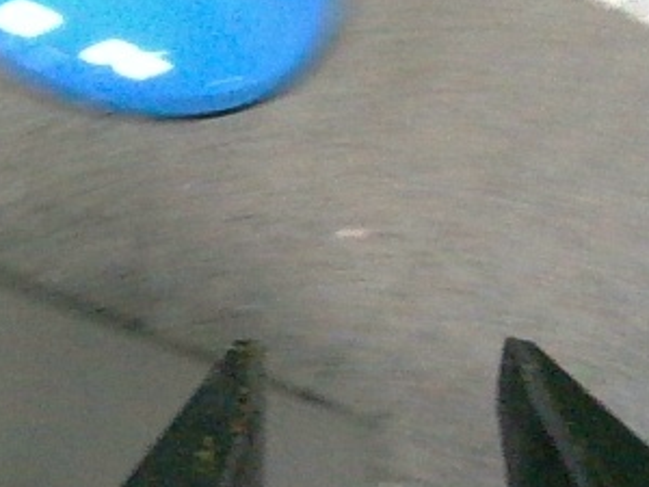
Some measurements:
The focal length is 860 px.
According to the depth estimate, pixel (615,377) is 12.5 inches from the camera.
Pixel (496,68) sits 15.6 inches from the camera.
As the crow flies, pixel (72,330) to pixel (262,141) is 4.4 inches.
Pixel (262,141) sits 13.2 inches from the camera.
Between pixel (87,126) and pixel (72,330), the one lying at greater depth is pixel (87,126).
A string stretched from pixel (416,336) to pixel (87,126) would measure 5.5 inches.
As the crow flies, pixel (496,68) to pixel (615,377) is 6.0 inches.
